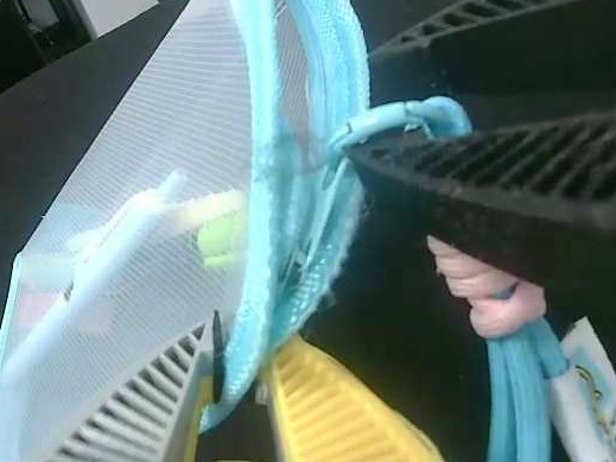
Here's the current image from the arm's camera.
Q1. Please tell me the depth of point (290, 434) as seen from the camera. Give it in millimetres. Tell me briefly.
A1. The distance from the camera to point (290, 434) is 80 millimetres.

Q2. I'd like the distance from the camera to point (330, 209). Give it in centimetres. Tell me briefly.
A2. Point (330, 209) has a depth from the camera of 11.6 centimetres.

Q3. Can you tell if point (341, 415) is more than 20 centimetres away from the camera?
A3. No.

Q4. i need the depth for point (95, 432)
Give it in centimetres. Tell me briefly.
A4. Relative to the camera, point (95, 432) sits at a depth of 7.8 centimetres.

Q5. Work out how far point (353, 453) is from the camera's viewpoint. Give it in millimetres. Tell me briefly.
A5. The distance from the camera to point (353, 453) is 75 millimetres.

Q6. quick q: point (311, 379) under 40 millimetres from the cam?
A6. No.

